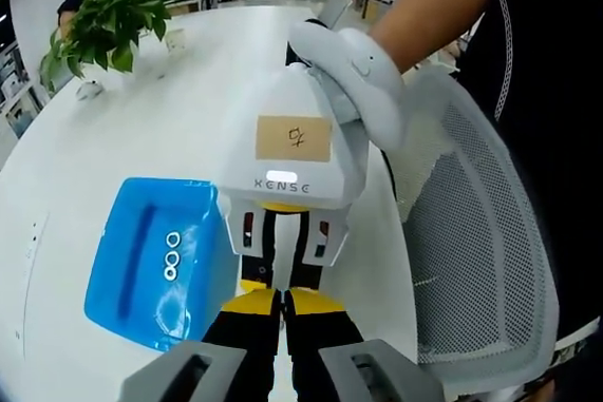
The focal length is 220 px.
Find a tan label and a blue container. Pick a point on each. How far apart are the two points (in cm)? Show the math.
Tan label: at (284, 137), depth ≈ 7.6 cm
Blue container: at (157, 309), depth ≈ 18.3 cm
Difference in the image plane ≈ 19.4 cm
Depth difference = 18.3 - 7.6 = 10.7 cm
Straight-line distance = √(difference in the image plane² + depth difference²) = √(19.4² + 10.7²) = 22.2 cm
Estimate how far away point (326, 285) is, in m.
0.213
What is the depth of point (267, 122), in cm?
7.6
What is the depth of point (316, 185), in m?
0.077
